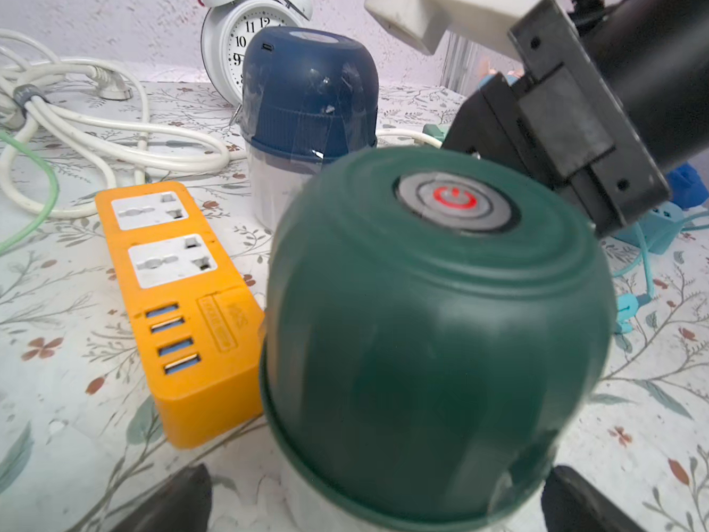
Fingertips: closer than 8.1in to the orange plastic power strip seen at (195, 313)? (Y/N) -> Y.
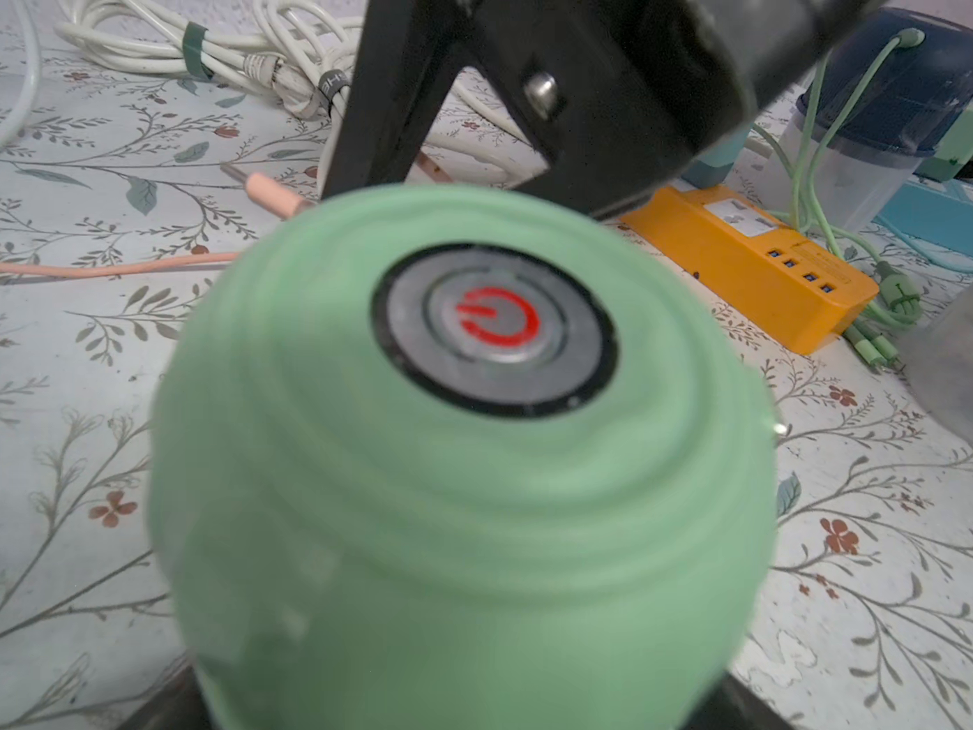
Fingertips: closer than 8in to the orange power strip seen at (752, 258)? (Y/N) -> N.
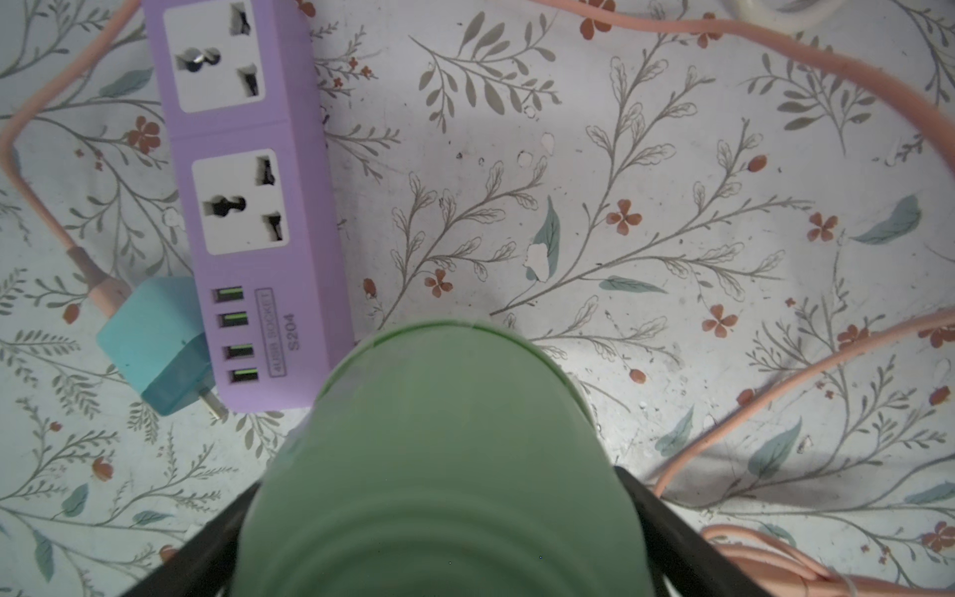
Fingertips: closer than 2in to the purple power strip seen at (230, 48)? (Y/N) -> N.
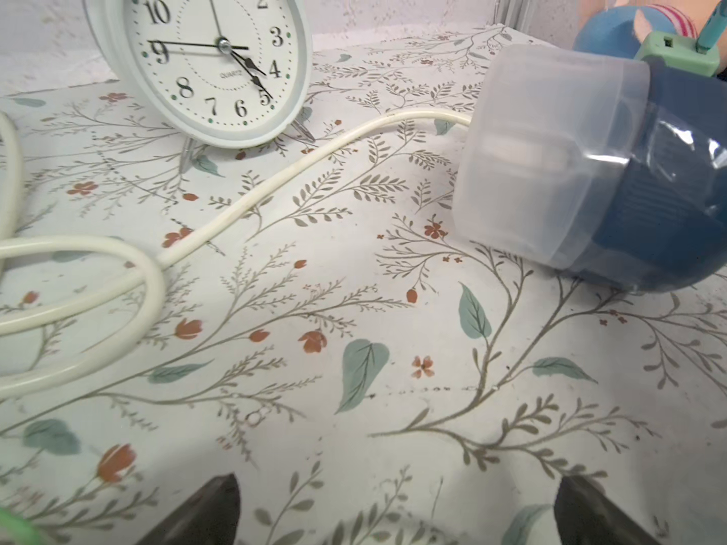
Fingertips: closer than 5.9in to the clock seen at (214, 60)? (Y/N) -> N.
